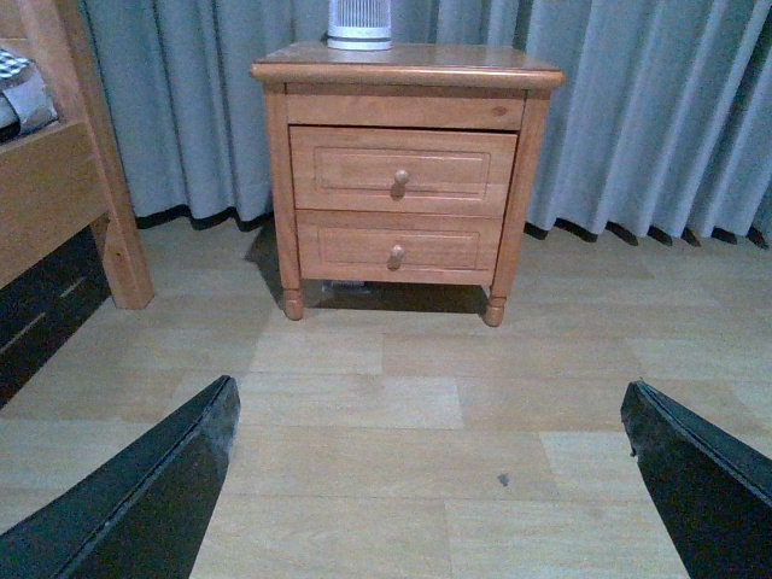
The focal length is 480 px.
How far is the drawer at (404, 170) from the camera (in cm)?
80.9
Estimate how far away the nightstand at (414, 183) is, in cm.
81.2
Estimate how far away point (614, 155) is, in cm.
114.6
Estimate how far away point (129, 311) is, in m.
1.002
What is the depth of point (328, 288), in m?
1.099
